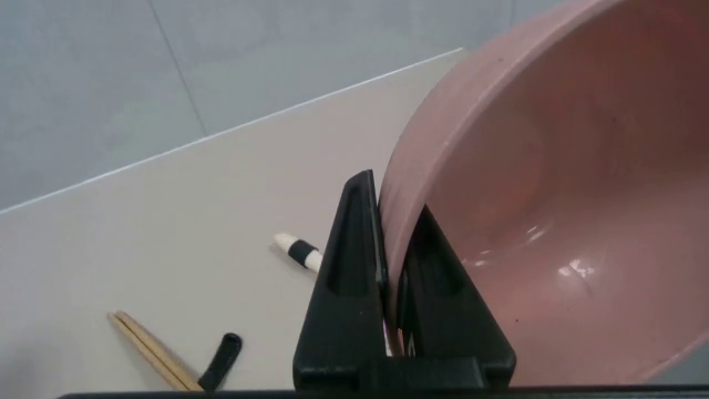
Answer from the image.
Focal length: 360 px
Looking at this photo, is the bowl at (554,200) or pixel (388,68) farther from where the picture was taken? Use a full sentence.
Between the bowl at (554,200) and pixel (388,68), the greater distance from the camera belongs to pixel (388,68).

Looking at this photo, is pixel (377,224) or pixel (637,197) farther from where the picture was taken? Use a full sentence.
Between pixel (377,224) and pixel (637,197), the greater distance from the camera belongs to pixel (637,197).

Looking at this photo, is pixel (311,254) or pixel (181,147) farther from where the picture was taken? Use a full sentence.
Between pixel (311,254) and pixel (181,147), the greater distance from the camera belongs to pixel (181,147).

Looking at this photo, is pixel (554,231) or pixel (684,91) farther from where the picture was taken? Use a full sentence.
Between pixel (554,231) and pixel (684,91), the greater distance from the camera belongs to pixel (554,231).

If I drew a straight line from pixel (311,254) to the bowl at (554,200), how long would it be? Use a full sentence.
The vector from pixel (311,254) to the bowl at (554,200) has a length of 23.3 cm.

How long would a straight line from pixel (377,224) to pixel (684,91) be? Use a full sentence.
Pixel (684,91) lies at a distance from pixel (377,224) of about 11.0 cm.

